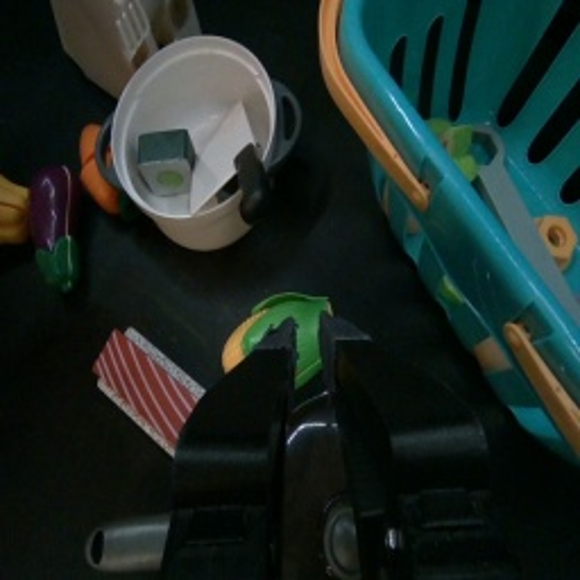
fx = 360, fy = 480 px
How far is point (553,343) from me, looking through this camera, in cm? Roughly 11.9 centimetres.
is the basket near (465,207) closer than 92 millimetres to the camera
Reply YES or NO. NO
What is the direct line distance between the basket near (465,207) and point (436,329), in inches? That's roughly 5.0 inches.
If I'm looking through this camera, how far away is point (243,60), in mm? Roughly 259 millimetres from the viewpoint.
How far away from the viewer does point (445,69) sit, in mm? The depth is 251 millimetres.
